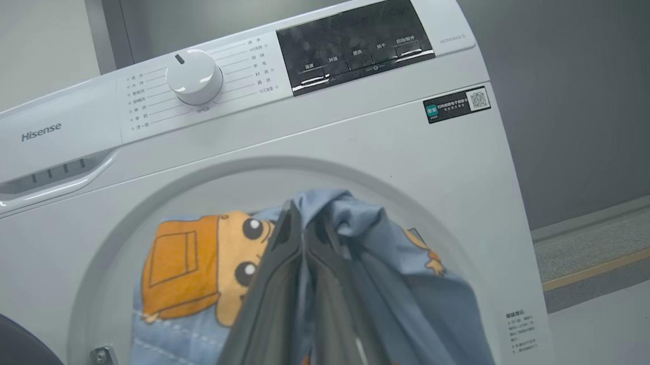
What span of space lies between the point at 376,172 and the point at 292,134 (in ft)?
0.315

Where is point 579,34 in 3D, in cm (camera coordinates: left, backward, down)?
(-106.5, -111.0, -62.1)

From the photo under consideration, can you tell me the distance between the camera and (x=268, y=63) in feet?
0.977

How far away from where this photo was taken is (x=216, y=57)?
0.299 m

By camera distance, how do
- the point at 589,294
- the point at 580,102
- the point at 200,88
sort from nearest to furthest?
the point at 200,88
the point at 589,294
the point at 580,102

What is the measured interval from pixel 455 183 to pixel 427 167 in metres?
0.033

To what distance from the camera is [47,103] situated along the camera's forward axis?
29.5cm

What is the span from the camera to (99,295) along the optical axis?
291 mm

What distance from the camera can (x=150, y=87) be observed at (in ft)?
0.967

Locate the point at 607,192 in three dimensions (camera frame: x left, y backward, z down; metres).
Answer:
(-1.390, -1.333, 0.052)

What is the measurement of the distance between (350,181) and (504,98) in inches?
51.27

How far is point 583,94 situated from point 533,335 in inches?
56.23

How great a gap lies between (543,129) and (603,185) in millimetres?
432

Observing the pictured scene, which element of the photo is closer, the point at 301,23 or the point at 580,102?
the point at 301,23

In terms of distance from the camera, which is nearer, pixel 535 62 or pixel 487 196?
pixel 487 196

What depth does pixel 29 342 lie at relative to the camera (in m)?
0.227

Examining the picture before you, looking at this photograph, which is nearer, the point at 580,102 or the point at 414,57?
the point at 414,57

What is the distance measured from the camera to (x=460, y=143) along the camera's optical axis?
0.294 meters

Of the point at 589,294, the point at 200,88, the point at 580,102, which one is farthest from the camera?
the point at 580,102

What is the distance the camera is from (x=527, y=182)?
1.315 meters

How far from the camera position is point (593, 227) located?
1229 mm

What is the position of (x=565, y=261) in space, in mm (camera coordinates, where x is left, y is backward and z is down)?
(-916, -1049, 300)

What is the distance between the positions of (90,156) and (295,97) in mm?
239
